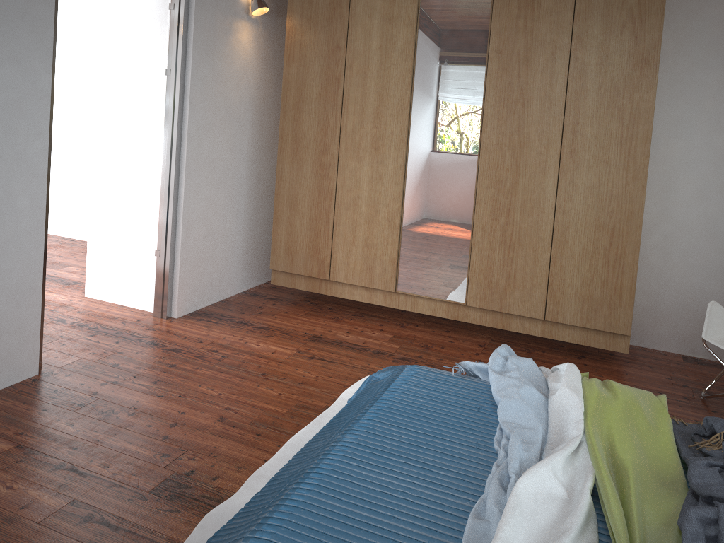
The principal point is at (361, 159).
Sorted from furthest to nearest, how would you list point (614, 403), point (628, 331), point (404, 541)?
point (628, 331), point (614, 403), point (404, 541)

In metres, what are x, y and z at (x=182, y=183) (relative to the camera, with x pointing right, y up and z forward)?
(-1.05, -0.14, 3.61)

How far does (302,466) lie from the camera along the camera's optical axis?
174 cm

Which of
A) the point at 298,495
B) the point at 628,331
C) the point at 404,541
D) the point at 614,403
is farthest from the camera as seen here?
the point at 628,331

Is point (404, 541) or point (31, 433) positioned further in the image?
point (31, 433)

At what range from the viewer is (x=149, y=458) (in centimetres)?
218

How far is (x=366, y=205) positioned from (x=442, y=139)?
0.63 meters

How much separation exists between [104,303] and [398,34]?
2.45 m

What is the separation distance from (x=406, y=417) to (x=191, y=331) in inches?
72.2

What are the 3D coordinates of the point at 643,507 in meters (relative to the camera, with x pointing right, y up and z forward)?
(0.68, -0.84, 1.49)

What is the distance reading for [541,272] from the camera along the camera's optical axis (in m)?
3.41

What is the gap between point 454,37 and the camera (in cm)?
357

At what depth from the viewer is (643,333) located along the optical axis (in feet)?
12.4

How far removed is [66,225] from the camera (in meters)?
5.56

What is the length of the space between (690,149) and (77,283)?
13.2ft

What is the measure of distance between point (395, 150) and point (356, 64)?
0.58 meters

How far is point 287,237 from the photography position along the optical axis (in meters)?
4.02

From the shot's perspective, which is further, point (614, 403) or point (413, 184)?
point (413, 184)

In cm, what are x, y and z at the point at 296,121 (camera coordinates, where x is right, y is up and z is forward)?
(-42, 24, 397)

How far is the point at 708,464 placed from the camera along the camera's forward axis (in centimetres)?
160

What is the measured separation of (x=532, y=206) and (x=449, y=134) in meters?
0.62

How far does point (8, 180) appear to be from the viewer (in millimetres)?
2546

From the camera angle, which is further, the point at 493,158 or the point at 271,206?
the point at 271,206
